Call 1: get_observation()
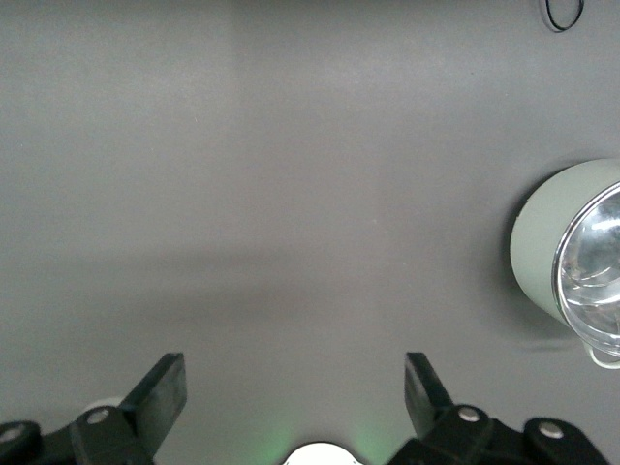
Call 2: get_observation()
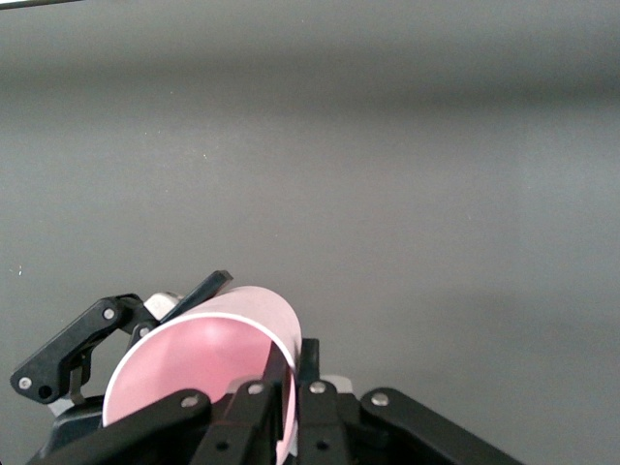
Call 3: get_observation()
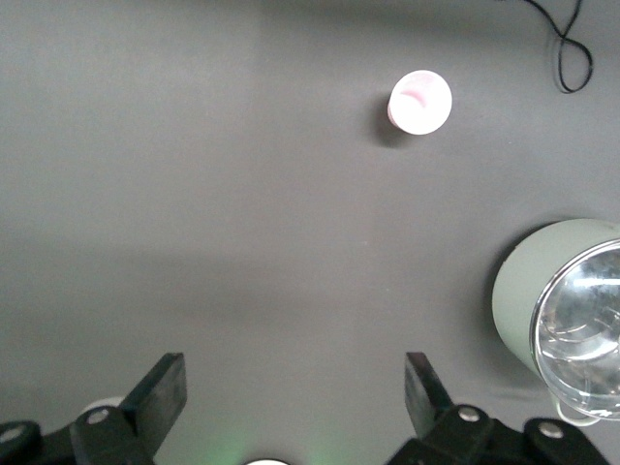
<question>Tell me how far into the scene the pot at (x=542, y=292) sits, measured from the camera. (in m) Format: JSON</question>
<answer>{"result_m": 0.465}</answer>
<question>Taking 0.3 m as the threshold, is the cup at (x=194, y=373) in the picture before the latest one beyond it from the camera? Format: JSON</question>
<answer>{"result": false}</answer>
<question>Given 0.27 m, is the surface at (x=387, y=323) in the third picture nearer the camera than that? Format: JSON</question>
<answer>{"result": false}</answer>
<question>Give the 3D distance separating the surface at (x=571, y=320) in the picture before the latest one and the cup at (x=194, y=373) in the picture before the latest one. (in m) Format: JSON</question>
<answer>{"result_m": 0.513}</answer>
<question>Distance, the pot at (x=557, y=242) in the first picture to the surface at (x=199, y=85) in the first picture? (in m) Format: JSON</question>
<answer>{"result_m": 0.524}</answer>
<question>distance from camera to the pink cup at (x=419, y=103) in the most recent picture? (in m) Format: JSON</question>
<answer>{"result_m": 0.533}</answer>
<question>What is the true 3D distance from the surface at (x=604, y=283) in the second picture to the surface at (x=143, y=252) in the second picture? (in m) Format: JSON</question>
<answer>{"result_m": 0.667}</answer>
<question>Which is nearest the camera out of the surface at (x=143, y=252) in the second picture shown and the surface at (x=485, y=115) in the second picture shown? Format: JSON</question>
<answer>{"result": "surface at (x=485, y=115) in the second picture shown"}</answer>
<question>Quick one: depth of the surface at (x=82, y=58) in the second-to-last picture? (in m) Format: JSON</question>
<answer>{"result_m": 0.579}</answer>
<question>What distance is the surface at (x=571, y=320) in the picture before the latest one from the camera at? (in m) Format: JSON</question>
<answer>{"result_m": 0.504}</answer>
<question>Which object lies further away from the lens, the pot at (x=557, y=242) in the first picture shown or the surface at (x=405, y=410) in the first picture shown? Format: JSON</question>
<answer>{"result": "surface at (x=405, y=410) in the first picture shown"}</answer>
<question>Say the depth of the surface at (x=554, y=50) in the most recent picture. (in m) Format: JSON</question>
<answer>{"result_m": 0.526}</answer>
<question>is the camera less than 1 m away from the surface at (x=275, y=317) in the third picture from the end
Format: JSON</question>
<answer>{"result": true}</answer>
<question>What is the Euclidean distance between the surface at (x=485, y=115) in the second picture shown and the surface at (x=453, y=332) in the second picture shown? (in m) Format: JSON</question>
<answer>{"result_m": 0.301}</answer>
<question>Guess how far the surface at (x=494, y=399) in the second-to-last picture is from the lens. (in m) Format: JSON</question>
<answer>{"result_m": 0.531}</answer>
